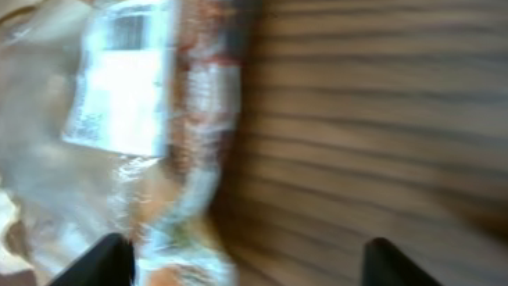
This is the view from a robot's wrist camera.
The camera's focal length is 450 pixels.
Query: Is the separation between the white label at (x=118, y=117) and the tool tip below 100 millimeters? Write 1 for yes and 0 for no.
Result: 1
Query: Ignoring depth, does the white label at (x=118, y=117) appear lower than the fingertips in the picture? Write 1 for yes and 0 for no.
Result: 0
